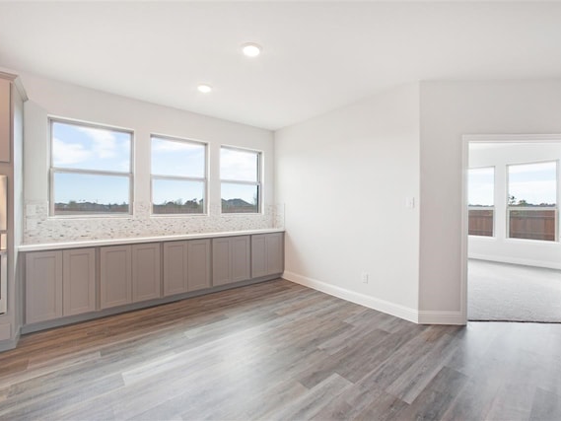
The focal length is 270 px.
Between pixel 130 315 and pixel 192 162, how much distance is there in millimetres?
2344

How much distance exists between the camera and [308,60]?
2.66m

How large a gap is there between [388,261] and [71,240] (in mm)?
3836

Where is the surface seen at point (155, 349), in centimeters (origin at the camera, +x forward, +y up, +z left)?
(251, -127, 114)

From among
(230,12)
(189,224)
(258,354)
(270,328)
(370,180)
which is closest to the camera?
(230,12)

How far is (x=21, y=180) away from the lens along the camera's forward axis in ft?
9.64

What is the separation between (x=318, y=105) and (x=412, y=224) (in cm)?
205

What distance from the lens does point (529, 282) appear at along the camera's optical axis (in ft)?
15.0

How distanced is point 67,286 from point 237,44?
9.95 ft

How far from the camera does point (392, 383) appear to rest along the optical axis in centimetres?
203

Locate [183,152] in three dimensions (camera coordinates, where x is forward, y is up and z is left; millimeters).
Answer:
(4306, 911, 1510)

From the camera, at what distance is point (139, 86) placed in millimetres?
3306

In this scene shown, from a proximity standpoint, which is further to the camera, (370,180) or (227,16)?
(370,180)

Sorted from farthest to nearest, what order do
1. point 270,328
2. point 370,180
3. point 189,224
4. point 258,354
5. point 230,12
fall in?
point 189,224 > point 370,180 > point 270,328 > point 258,354 > point 230,12

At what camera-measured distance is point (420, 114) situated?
304cm

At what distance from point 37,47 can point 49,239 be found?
1975 mm

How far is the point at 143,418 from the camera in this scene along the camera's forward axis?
1696mm

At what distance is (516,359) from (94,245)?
4298 millimetres

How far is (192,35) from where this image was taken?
2.31 metres

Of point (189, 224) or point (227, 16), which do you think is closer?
point (227, 16)

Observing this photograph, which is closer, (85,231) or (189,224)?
(85,231)

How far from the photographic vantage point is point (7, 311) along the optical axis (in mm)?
2482

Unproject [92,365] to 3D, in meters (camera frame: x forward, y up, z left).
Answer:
(2.27, -1.27, 1.55)
